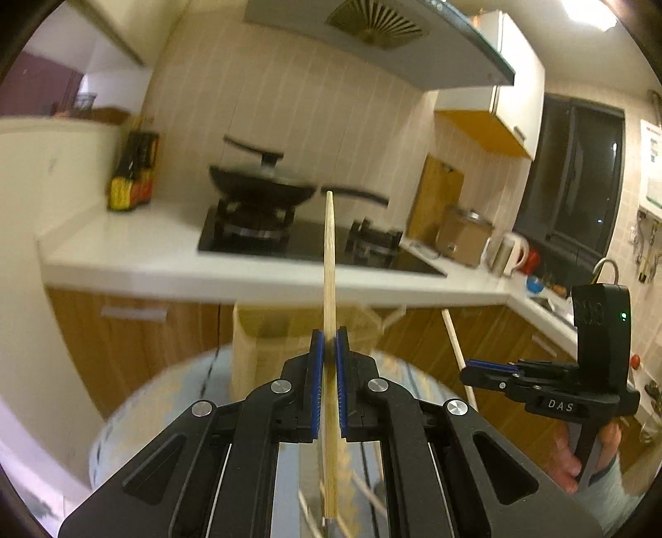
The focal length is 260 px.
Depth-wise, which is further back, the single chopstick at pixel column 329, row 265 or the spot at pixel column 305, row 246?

spot at pixel column 305, row 246

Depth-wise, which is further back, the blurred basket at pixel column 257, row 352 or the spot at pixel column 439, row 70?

spot at pixel column 439, row 70

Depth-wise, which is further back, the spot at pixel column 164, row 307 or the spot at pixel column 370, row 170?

spot at pixel column 370, row 170

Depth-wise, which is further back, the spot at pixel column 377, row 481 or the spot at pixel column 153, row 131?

spot at pixel column 153, row 131

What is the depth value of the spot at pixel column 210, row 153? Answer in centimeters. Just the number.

78.9

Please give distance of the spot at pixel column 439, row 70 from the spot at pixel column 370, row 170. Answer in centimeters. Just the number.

57.1

